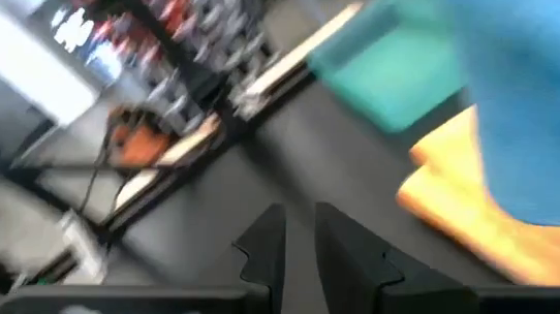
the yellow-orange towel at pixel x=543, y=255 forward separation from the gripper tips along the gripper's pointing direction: 10.5 cm
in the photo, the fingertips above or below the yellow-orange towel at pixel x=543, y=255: Above
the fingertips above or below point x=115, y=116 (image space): Below
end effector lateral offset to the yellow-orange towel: Right by 19.1 cm
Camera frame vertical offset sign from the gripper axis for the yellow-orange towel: Down
